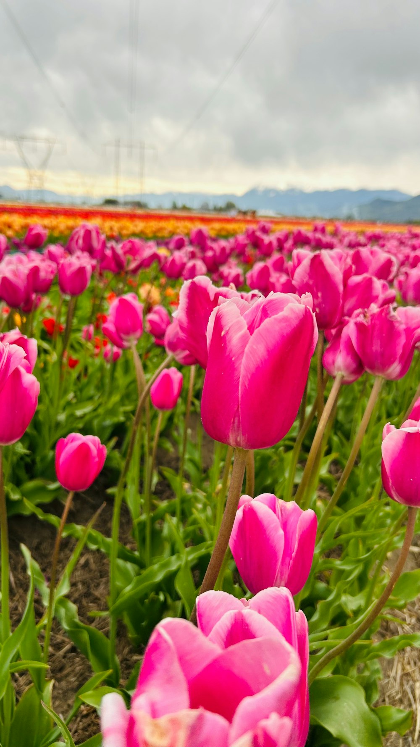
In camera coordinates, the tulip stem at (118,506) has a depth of 22.9 in.
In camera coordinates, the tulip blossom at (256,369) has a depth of 13.0 in.
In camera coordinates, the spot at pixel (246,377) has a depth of 13.1 in.
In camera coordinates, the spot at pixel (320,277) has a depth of 21.0 in.
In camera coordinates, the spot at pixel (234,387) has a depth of 13.4 in.
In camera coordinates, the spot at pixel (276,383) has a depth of 13.1 in.
